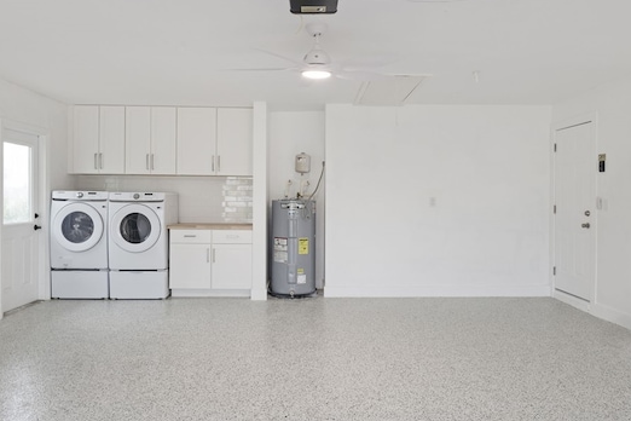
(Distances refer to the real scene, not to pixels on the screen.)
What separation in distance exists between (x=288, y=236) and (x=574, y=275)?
326 centimetres

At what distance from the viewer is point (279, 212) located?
5.25 m

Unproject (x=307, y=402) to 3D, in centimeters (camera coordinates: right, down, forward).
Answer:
(-5, 113, 259)

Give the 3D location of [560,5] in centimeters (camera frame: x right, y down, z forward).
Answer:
(142, -119, 249)

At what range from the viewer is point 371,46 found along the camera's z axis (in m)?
3.16

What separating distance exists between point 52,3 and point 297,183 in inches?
143

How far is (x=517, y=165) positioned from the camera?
5296 millimetres

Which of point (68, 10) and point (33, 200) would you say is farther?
point (33, 200)

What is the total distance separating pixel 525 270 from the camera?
5333mm

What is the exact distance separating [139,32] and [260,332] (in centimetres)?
262

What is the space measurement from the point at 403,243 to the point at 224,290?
226cm

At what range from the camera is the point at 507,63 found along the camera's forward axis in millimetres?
3570

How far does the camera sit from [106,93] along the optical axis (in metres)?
4.77

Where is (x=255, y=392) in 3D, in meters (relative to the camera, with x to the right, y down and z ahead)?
(-0.37, 1.13, 2.72)

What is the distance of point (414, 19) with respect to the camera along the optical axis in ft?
8.85

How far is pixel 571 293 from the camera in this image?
194 inches

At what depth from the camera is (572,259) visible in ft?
16.0

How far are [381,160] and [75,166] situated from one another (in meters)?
3.82

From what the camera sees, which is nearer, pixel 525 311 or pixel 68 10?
pixel 68 10

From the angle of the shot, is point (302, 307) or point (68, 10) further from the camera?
point (302, 307)

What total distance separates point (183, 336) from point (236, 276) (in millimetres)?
1461
